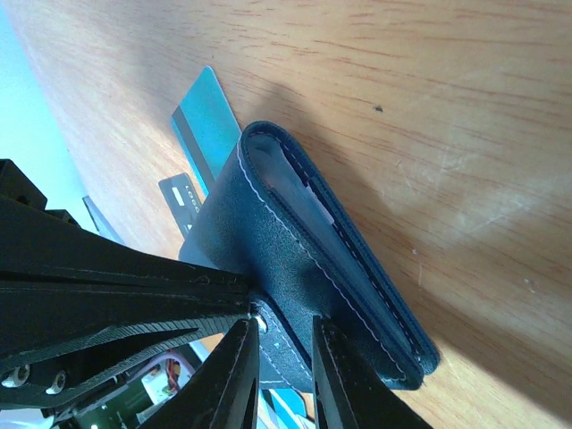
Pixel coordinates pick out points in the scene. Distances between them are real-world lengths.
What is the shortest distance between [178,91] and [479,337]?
0.416ft

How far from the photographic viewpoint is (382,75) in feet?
0.213

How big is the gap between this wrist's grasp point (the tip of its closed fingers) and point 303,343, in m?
0.017

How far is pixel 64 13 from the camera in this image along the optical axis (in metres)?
0.213

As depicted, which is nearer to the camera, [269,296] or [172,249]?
[269,296]

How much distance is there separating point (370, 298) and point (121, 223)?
397 millimetres

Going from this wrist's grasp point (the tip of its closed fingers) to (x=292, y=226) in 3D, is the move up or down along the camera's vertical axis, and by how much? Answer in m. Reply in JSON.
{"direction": "up", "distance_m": 0.030}

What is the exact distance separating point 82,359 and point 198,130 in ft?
0.296

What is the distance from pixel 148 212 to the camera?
0.272 metres

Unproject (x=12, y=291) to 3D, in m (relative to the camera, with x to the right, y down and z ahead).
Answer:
(-0.064, 0.019, 0.082)

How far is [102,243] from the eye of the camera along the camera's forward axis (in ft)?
0.319

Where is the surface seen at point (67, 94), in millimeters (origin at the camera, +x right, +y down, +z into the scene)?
(-202, -110, 325)

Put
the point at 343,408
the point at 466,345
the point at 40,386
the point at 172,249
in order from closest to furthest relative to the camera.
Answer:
the point at 343,408, the point at 466,345, the point at 40,386, the point at 172,249

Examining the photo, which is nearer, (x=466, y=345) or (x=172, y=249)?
(x=466, y=345)

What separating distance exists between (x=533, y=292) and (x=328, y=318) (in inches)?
1.82

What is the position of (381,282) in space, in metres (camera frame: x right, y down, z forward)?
(0.024, 0.017, 0.087)

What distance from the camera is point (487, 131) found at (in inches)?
2.17

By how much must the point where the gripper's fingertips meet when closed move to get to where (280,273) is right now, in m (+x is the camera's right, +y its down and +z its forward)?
(-0.002, -0.016, 0.005)

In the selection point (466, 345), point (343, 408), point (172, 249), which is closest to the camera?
point (343, 408)

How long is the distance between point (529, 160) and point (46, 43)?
367 mm

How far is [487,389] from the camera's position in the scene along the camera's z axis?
0.079 meters

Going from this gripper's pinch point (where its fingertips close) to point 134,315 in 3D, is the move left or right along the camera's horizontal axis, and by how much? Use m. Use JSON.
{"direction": "left", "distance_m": 0.039}

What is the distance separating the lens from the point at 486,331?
0.072m

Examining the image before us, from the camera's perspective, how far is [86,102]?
27.7 centimetres

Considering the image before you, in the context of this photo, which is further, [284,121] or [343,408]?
[284,121]

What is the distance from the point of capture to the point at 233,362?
0.069 m

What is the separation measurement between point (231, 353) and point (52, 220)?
0.206ft
